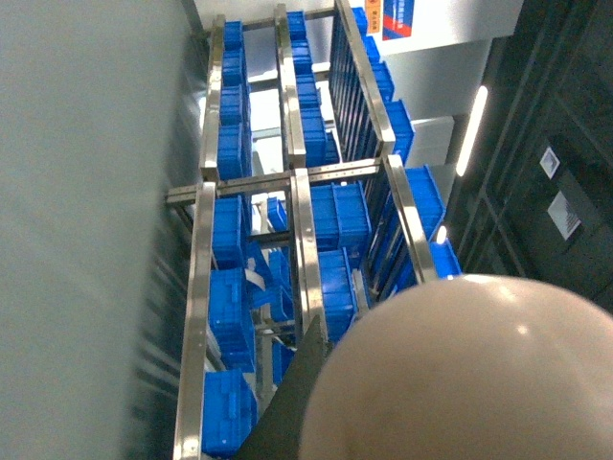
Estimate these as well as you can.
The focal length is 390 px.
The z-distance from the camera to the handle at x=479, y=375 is 67 mm.
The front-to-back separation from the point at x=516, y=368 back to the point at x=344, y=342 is 21 mm.
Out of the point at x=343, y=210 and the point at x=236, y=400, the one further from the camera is the point at x=343, y=210.
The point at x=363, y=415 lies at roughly 71 mm from the camera.
